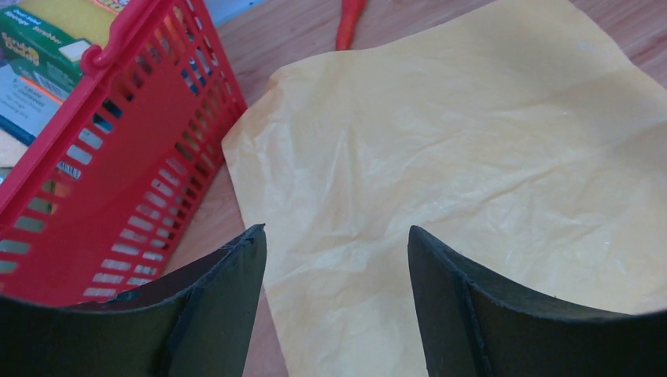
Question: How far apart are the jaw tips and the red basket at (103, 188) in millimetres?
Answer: Approx. 260 mm.

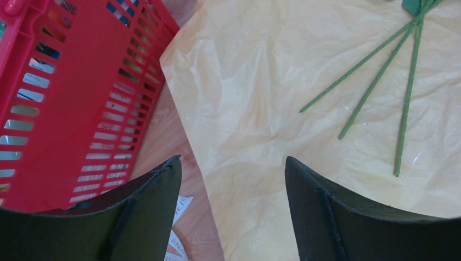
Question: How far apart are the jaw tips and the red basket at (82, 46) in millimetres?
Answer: Approx. 226 mm.

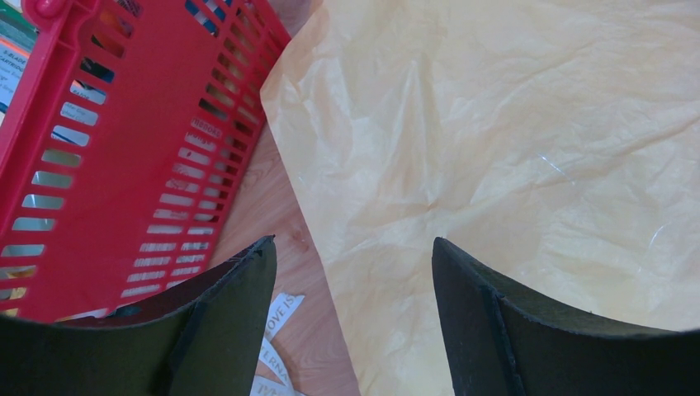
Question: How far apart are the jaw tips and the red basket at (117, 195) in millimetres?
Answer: Approx. 225 mm.

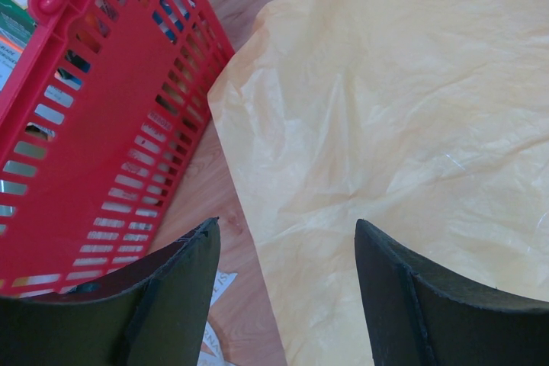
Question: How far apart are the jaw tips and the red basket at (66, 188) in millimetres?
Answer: Approx. 235 mm.

